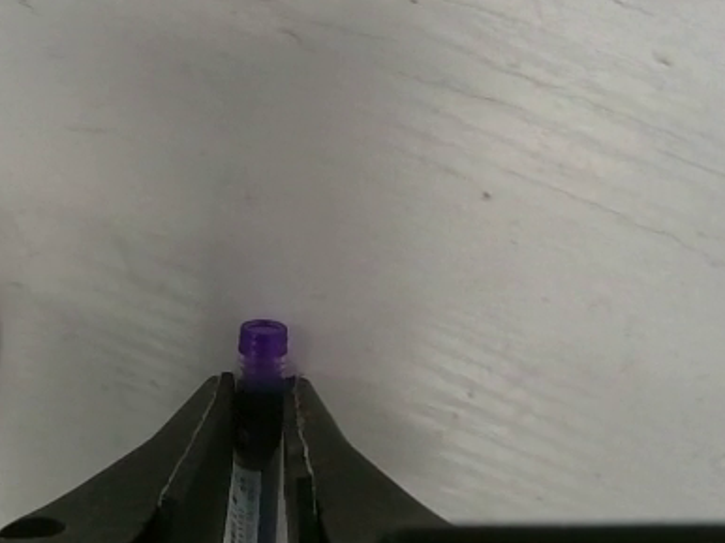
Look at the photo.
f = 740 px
How much do the fingers need to go left or right to get in line with the barcode label located at (245, 481)?
=> left 0.003m
whats the distance to the purple pen located at (262, 337) from the gripper fingers
=> 0.015m
